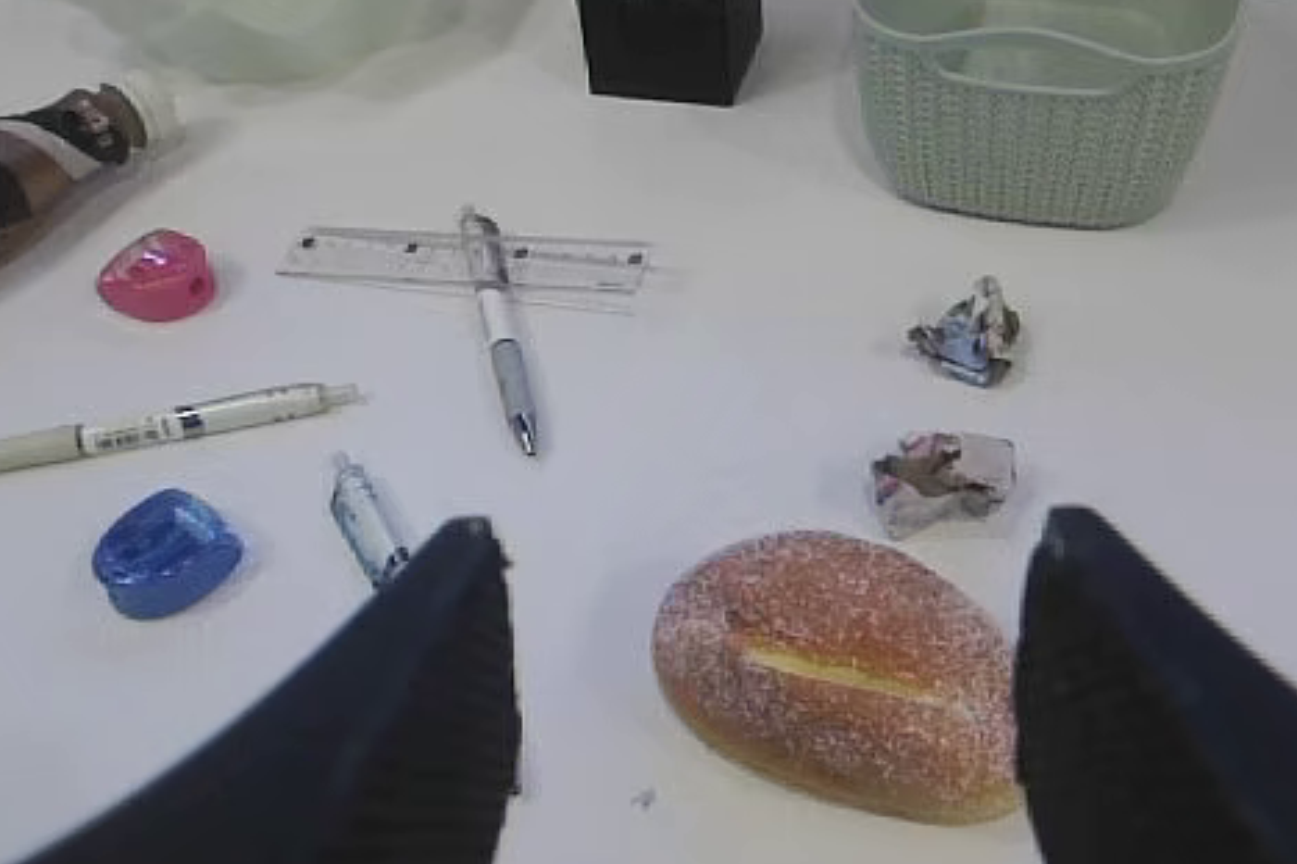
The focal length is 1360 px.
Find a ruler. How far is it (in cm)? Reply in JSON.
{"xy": [404, 259], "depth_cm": 56.7}
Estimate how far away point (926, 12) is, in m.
0.678
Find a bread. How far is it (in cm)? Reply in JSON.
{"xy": [823, 657], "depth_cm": 35.6}
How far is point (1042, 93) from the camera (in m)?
0.508
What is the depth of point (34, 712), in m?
0.417
